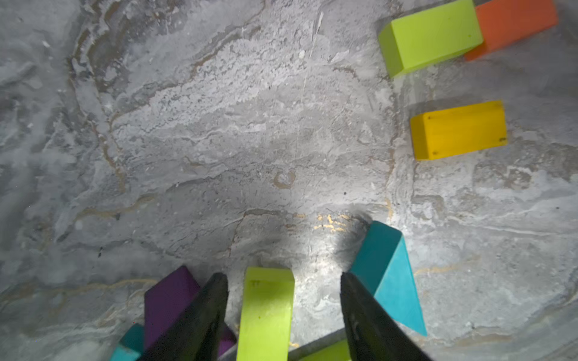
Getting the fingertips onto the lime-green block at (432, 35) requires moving 4 in right, 4 in up and 4 in forward.
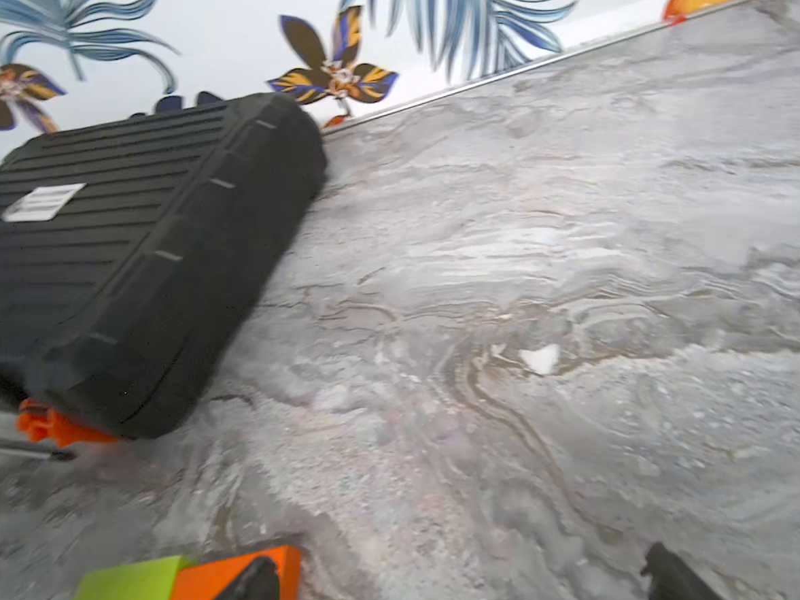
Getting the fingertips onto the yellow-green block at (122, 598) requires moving 7 in left, 5 in down and 3 in forward.
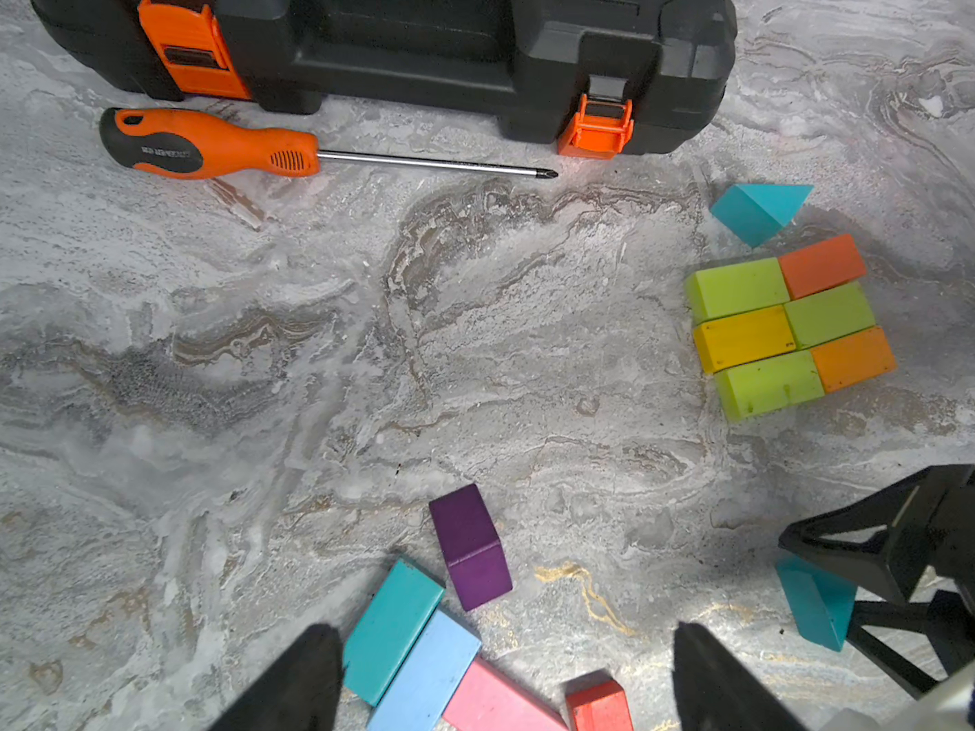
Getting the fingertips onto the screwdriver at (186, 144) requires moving 7 in left, 3 in up and 9 in forward.
